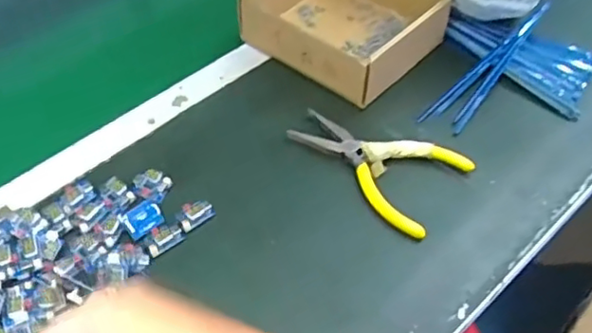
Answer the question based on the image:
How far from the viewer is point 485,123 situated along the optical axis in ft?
1.86

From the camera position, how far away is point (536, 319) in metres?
0.93

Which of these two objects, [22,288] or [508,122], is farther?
[508,122]

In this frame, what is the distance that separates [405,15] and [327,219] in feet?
0.87

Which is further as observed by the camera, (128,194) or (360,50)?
(360,50)

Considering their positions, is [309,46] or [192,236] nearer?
[192,236]

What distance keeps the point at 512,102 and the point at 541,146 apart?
5.5cm

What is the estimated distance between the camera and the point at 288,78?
0.62 meters

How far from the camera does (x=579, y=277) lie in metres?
0.90

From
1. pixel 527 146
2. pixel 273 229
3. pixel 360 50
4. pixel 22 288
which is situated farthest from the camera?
pixel 360 50

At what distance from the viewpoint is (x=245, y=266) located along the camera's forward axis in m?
0.47

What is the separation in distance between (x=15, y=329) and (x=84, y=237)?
8.9 cm

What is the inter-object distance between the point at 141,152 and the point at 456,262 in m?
0.28

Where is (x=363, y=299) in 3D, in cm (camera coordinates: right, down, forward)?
(4.9, 9.6, 45.2)

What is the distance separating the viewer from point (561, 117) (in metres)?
0.58

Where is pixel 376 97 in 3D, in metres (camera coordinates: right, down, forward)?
(0.074, -0.065, 0.586)

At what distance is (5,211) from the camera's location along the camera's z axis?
0.48 m

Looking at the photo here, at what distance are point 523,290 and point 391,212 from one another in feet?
1.74

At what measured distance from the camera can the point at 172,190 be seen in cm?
51.4

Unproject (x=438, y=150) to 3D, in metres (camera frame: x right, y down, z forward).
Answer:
(0.120, -0.013, 0.530)

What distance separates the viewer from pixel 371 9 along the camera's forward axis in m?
0.68

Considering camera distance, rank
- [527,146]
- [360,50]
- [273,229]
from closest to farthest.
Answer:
[273,229] < [527,146] < [360,50]

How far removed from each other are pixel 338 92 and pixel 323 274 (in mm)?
195
